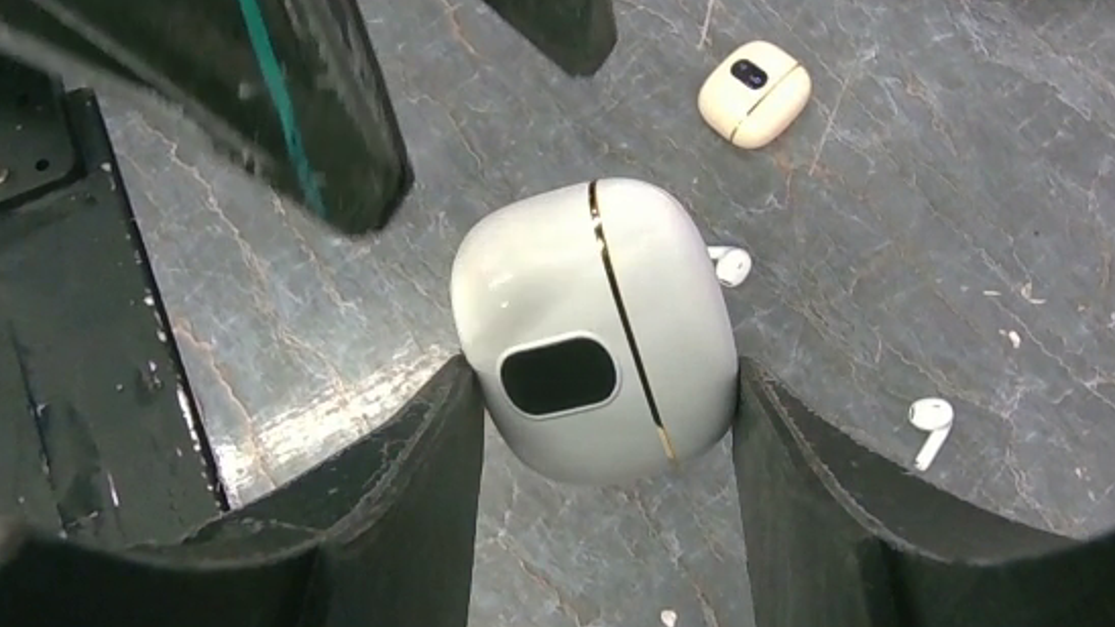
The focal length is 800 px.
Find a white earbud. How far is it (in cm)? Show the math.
Position in the image: (932, 414)
Edge pixels: (928, 398), (935, 454)
Apparent size = √((935 − 928)² + (454 − 398)²) = 56 px
Real size ≈ 2.5 cm
Distance from the camera = focal length × real size / apparent size = 800 × 2.5 / 56 = 35.7 cm
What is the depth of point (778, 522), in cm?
10.5
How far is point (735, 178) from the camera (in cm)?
39.2
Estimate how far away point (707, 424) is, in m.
0.13
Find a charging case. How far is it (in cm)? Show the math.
Position in the image: (593, 326)
Edge pixels: (549, 194), (643, 476)
Apparent size = √((643 − 549)² + (476 − 194)²) = 297 px
Real size ≈ 5.1 cm
Distance from the camera = focal length × real size / apparent size = 800 × 5.1 / 297 = 13.7 cm
